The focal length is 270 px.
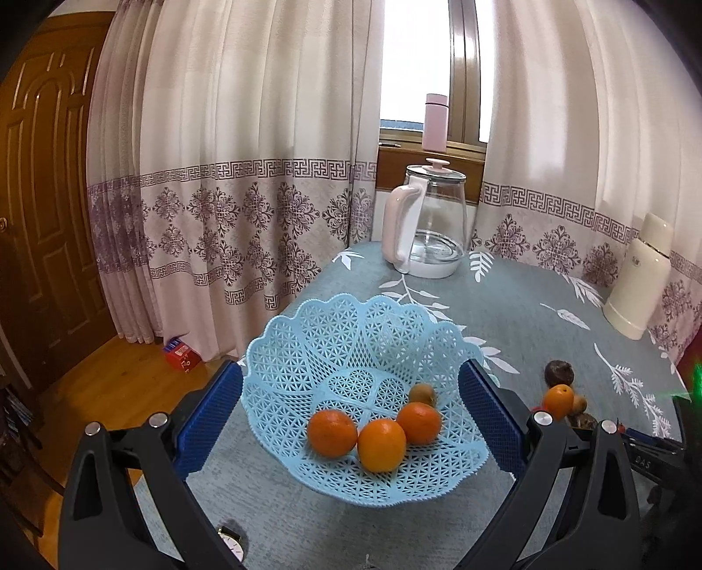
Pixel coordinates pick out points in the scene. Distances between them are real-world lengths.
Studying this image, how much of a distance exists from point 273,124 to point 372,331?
59.8cm

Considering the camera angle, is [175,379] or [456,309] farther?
[175,379]

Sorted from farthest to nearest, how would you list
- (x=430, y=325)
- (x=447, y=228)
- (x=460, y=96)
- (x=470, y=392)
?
(x=460, y=96) > (x=447, y=228) > (x=430, y=325) > (x=470, y=392)

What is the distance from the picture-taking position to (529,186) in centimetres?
51.0

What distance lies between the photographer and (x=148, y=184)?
0.792m

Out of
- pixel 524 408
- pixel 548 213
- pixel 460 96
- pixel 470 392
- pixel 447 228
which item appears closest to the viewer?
pixel 524 408

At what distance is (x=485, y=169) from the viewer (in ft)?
1.675

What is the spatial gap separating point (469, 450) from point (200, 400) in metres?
0.184

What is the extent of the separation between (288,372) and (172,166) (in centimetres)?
99.0

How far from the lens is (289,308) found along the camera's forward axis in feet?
1.163

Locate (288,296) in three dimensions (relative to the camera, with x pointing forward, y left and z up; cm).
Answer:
(83.8, 18.8, -2.7)

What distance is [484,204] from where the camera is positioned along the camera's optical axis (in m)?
0.541

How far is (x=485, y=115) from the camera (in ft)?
1.938

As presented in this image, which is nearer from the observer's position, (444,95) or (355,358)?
(355,358)

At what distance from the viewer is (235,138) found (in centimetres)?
61.5

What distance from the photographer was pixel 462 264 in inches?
20.48

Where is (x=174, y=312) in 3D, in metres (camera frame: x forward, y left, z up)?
(1.062, 0.806, -0.116)

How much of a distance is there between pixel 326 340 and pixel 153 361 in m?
1.323

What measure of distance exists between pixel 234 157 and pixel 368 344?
2.108ft

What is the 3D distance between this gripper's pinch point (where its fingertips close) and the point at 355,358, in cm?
15.6

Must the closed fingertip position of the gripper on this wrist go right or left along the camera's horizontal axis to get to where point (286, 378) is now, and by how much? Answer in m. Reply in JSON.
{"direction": "left", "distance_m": 0.056}

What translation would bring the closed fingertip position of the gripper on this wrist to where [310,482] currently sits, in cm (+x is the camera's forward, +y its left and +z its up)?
(-0.3, 2.2, -8.0)

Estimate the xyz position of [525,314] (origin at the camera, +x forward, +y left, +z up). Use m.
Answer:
(0.367, -0.286, -0.044)

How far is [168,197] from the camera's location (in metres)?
0.869

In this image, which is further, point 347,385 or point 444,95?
point 444,95

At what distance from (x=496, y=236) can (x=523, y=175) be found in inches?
6.71

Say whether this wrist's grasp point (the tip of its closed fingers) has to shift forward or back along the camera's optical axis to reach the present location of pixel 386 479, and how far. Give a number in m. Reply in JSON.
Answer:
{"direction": "forward", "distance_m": 0.028}
